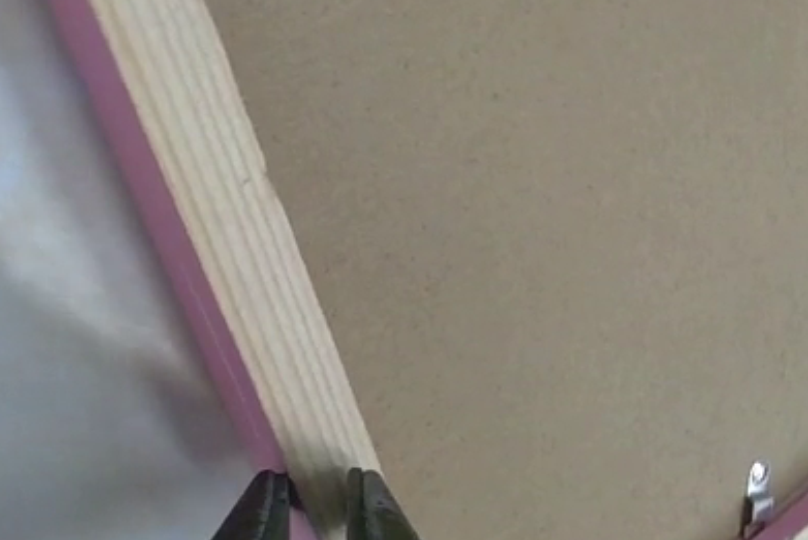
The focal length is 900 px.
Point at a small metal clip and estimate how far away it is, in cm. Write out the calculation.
Position in the image: (757, 505)
Edges: (756, 528), (764, 462)
Span in the image = √((764 − 756)² + (528 − 462)²) = 66 px
Physical span ≈ 1.9 cm
Depth = focal length × physical span / span in the image = 900 × 1.9 / 66 = 25.9 cm
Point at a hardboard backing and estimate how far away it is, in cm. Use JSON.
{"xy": [695, 137], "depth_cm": 19.8}
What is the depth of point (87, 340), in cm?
14.4
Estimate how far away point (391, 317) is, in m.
0.170
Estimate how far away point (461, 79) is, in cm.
16.5
